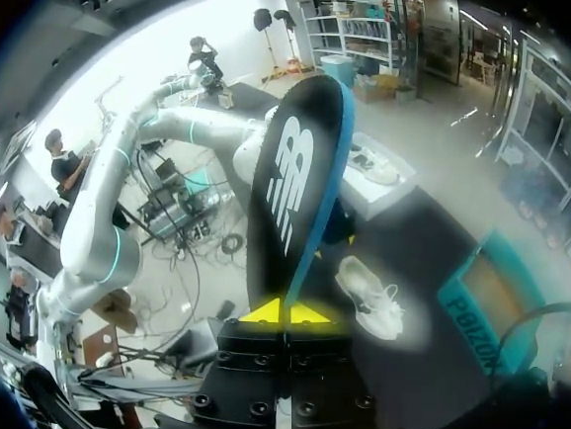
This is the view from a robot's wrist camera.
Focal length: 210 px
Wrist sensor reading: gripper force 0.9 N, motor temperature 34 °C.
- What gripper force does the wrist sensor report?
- The wrist sensor reports a gripper force of 0.9 N.
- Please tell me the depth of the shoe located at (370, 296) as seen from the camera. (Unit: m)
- about 0.49 m
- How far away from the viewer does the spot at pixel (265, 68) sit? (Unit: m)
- about 3.97 m
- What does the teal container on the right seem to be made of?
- Cardboard
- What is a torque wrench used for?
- A torque wrench is used to tighten a bolt or nut to a specific torque.
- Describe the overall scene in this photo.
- A gripper with yellow tips holds up a dark item with a white logo in a busy indoor workspace. A white robot arm reaches in from the left, with cables on the floor and people in the background. Pale footwear and an open teal container are on the right.
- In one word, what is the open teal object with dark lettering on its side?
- Box
